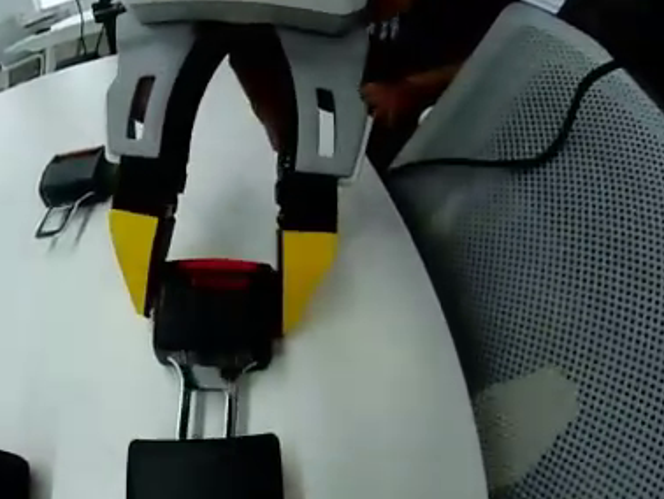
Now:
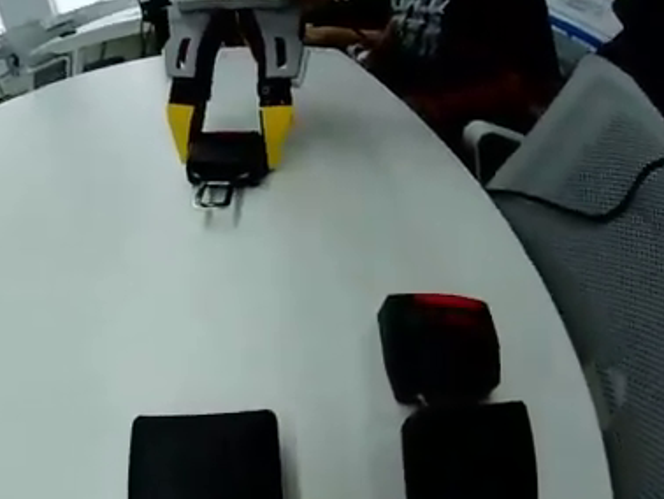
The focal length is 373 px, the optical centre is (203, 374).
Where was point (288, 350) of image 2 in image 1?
[75, 369]
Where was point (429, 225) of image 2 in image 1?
hidden
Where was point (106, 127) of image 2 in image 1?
[15, 143]
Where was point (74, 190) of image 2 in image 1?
out of view
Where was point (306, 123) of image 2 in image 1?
hidden
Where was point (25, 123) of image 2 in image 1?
out of view
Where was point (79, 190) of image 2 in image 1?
out of view
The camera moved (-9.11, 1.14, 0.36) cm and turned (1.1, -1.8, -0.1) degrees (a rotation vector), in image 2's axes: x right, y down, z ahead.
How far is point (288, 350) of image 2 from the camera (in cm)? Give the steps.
Same point in image 1: (75, 369)
Lens distortion: small
With the camera's turn undone = (75, 369) rotated by (-1.1, 1.8, 0.1) degrees = (88, 376)
Disparity in x = 88 - 288 = -200 px
Pixels from centre = 88 - 203 = -115 px
Depth = (focal length * move right - pixels from centre * move ahead) / disparity = (373 * (-9.11) - (-115) * 0.36) / (-200) = (-3398.03 - (-41.4)) / (-200) = -3356.63 / (-200) = 16.8 cm
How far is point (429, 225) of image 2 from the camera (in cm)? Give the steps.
Same point in image 1: hidden, so can't triangulate
Depth by eye ~ 18.9 cm
